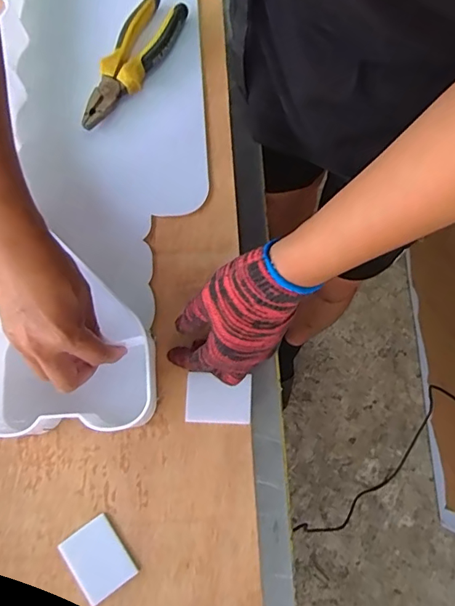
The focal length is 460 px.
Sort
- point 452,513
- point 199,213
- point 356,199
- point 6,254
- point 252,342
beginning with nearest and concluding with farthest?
point 356,199, point 6,254, point 252,342, point 199,213, point 452,513

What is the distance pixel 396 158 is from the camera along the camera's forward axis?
31.0 centimetres

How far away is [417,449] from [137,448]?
3.135 ft

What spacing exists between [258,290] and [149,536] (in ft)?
0.860

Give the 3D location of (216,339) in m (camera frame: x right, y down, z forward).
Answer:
(-0.010, 0.032, 0.401)

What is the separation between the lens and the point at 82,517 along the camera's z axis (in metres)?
0.438

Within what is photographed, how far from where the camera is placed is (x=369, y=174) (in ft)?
1.069

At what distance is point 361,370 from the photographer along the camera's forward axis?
4.039ft

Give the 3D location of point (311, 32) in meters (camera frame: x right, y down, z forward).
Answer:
(0.074, -0.236, 0.405)

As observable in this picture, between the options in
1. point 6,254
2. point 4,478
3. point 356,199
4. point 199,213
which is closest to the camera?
point 356,199

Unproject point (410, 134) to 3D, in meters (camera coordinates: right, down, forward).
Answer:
(0.122, -0.113, 0.310)

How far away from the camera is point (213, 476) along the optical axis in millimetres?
450

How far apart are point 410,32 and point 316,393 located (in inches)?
40.01

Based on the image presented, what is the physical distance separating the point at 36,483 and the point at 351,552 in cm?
95.7

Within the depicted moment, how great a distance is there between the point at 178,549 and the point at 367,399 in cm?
88.2

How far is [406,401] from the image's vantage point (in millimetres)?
1215

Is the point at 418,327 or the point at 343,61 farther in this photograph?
the point at 418,327

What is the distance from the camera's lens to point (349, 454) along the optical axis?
1185mm

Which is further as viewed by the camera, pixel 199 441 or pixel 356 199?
pixel 199 441

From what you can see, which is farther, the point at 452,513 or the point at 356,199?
the point at 452,513

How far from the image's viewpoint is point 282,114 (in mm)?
514

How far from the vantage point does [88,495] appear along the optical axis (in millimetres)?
443

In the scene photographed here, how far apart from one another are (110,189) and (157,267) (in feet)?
0.428
